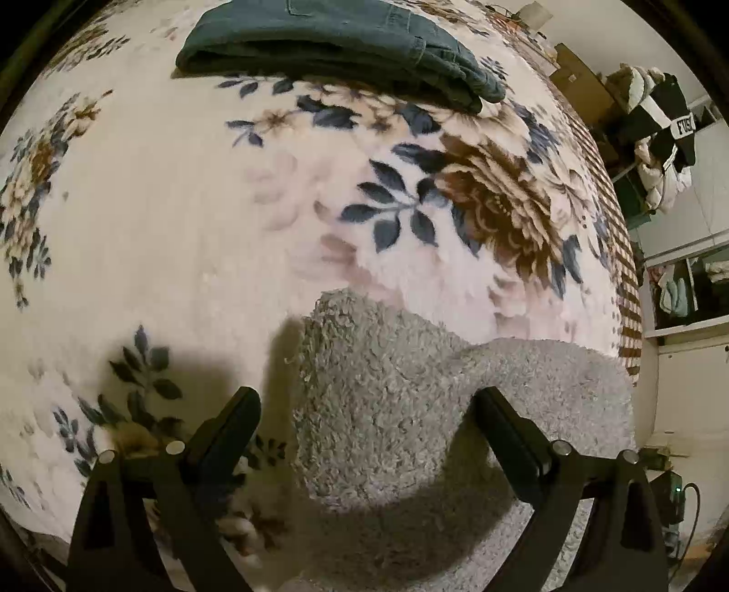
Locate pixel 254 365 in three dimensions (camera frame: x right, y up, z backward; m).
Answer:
(-0.059, -0.030, -0.138)

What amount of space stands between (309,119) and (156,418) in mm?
218

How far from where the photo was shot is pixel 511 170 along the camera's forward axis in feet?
0.729

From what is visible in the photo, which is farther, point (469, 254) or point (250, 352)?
point (469, 254)

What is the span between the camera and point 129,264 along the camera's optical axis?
0.381ft

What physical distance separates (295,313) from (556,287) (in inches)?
8.89

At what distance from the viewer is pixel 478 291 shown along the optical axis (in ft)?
0.609

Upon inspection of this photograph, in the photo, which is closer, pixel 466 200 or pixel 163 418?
pixel 163 418

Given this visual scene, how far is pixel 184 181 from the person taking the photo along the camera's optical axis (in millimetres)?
132

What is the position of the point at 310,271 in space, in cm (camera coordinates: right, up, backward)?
(-3.1, 2.1, -15.2)

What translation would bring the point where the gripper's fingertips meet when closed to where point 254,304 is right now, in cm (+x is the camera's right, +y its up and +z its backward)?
(-6.0, 3.7, -1.1)

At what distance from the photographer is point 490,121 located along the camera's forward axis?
0.751 ft

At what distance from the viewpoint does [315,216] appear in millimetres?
156

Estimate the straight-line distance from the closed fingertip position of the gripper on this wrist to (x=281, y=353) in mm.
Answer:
48

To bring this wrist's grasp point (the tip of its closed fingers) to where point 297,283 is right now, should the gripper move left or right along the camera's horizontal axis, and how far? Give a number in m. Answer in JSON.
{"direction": "left", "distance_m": 0.037}

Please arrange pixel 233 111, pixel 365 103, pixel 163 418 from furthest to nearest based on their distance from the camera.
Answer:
pixel 365 103
pixel 233 111
pixel 163 418

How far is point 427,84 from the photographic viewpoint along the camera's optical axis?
8.23 inches

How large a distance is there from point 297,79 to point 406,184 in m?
0.138

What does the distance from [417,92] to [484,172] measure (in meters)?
0.104

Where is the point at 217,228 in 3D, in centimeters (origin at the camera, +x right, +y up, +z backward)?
(-8.4, 4.6, -13.8)

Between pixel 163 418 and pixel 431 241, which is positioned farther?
pixel 431 241

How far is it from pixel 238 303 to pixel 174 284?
0.130 ft

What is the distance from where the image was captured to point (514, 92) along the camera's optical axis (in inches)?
10.47

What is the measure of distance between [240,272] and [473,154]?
0.704 ft

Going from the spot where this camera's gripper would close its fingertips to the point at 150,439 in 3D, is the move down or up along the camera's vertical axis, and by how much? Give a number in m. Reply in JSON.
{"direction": "down", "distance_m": 0.040}

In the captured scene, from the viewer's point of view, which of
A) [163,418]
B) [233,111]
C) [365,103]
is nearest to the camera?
[163,418]

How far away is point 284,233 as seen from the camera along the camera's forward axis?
15.0 centimetres
